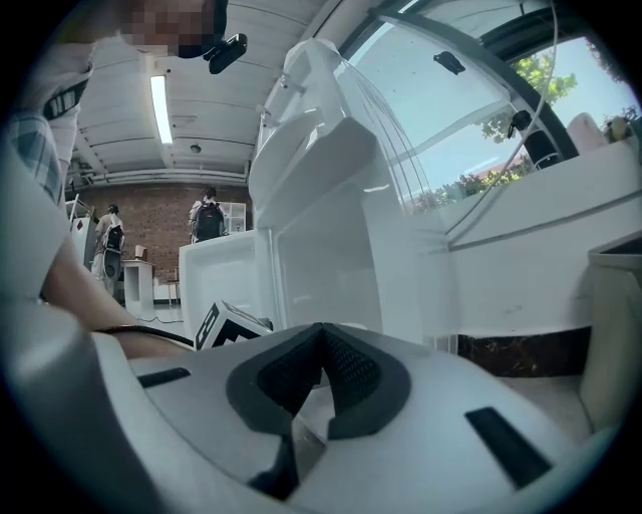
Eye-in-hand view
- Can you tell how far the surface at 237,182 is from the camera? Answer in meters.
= 3.131
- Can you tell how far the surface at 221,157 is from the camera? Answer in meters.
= 2.643
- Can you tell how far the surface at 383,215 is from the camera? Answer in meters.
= 0.133
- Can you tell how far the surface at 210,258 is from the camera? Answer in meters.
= 0.365
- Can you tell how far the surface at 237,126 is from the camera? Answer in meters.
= 2.065
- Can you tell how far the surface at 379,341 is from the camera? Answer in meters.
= 0.078
